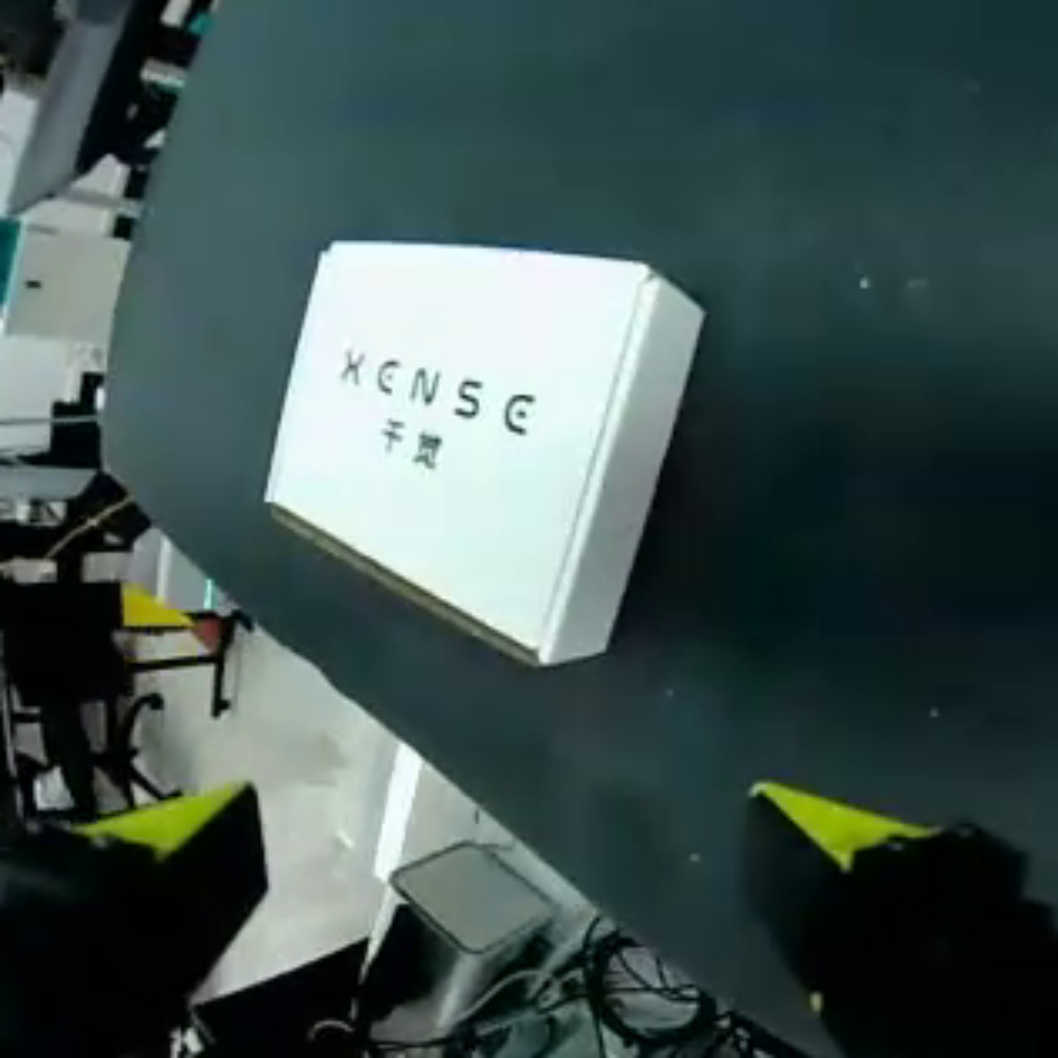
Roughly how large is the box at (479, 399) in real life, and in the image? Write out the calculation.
Real span ≈ 15.1 cm
Opposite edges: (422, 600), (522, 253)
Span in the image = √((522 - 422)² + (600 - 253)²) = 361 px
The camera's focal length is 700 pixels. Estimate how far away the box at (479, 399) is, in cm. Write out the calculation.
Distance = focal length × real span / span in the image = 700 × 15.1 / 361 = 29.3 cm
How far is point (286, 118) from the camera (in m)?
0.467
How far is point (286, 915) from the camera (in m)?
1.903
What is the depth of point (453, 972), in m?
0.954
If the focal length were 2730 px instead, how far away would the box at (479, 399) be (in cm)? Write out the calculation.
Distance = focal length × real span / span in the image = 2730 × 15.1 / 361 = 114.2 cm
